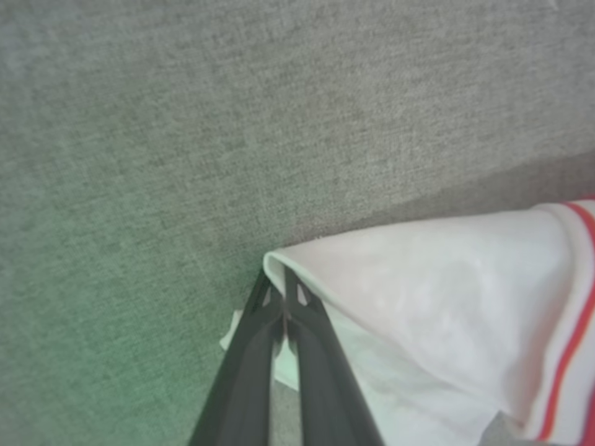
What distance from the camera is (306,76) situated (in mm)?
72

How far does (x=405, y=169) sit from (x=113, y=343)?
3.75 inches

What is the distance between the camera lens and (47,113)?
0.204ft

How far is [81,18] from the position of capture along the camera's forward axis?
59 mm

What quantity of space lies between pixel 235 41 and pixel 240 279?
6.0 centimetres

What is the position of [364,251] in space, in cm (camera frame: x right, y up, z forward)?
(1.9, -0.8, 8.7)

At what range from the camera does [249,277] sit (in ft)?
0.280

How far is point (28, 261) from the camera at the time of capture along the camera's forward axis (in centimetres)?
7.1

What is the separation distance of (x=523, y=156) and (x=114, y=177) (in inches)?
4.55

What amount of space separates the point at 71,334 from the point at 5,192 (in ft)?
0.131

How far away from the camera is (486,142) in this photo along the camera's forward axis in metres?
0.088

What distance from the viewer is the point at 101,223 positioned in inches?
2.83

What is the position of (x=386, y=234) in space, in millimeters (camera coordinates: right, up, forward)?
(25, -3, 87)

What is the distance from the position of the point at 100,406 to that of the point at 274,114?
99 millimetres

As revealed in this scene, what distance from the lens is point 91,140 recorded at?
66 millimetres

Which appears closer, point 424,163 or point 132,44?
point 132,44

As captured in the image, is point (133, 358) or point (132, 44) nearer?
point (132, 44)

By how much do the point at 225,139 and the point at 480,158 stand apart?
74mm

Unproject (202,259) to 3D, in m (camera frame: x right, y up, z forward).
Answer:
(-0.025, -0.010, 0.080)

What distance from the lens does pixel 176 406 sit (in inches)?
3.72
